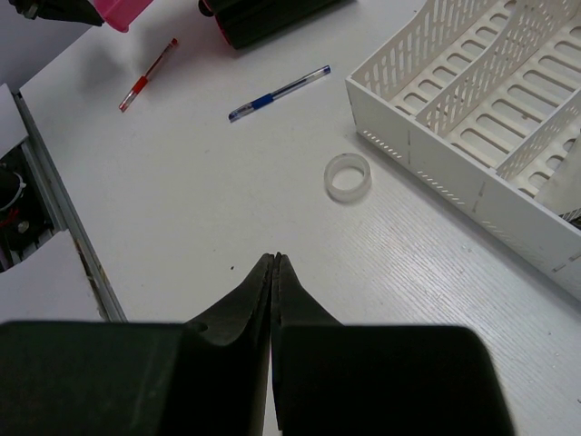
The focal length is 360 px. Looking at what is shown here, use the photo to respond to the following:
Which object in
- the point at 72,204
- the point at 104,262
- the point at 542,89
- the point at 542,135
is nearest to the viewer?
the point at 542,135

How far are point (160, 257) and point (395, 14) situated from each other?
0.443m

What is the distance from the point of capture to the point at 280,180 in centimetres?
43.1

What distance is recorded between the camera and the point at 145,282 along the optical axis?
17.22 inches

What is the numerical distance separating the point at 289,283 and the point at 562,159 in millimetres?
358

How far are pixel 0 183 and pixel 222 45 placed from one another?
392 millimetres

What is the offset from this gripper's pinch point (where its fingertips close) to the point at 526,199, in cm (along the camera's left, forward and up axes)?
(-17.9, 10.8, 3.4)

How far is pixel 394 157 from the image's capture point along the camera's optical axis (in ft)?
1.273

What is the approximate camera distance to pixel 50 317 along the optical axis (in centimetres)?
45.9

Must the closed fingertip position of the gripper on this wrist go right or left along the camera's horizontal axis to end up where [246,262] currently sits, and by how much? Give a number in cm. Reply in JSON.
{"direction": "left", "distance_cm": 4.4}

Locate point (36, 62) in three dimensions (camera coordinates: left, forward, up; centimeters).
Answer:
(51.7, 71.6, 32.8)

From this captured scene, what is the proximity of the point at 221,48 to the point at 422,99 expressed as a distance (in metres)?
0.325

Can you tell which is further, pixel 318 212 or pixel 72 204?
pixel 72 204

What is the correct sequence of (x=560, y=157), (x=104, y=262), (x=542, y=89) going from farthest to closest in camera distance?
(x=104, y=262) > (x=542, y=89) > (x=560, y=157)

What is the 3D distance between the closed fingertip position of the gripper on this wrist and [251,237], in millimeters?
268

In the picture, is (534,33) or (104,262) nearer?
(534,33)

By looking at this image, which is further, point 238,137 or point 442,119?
point 238,137

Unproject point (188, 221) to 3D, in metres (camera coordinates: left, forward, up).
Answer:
(0.130, 0.451, 0.003)

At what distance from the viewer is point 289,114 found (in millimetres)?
464

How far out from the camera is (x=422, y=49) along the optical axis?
388 mm

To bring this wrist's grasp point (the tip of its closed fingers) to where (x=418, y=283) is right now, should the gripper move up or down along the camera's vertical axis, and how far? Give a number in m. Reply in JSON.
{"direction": "down", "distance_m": 0.042}

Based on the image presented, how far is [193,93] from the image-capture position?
53.4cm

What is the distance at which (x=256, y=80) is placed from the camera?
0.504 m

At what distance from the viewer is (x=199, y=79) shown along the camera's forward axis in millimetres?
541

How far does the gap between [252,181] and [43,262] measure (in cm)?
32.6

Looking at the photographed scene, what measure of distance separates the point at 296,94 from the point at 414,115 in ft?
0.676

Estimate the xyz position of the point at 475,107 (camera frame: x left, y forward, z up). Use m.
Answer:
(-0.199, 0.380, 0.125)
